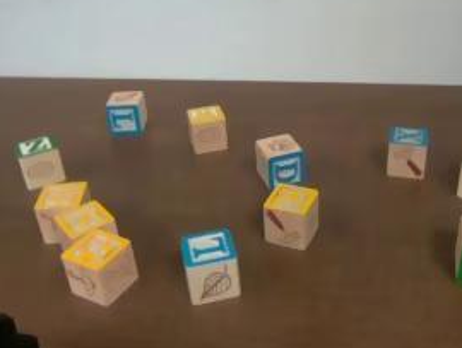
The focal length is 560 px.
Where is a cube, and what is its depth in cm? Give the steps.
Position in the image: (207, 247)
Opposite edges: (205, 232), (218, 301)
Apparent span = √((218 − 205)² + (301 − 232)²) = 70 px
Real span ≈ 4.2 cm
Distance = focal length × real span / apparent span = 560 × 4.2 / 70 = 33.6 cm
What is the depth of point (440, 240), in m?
0.384
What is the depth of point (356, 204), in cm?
42.3
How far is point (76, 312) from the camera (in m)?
0.332
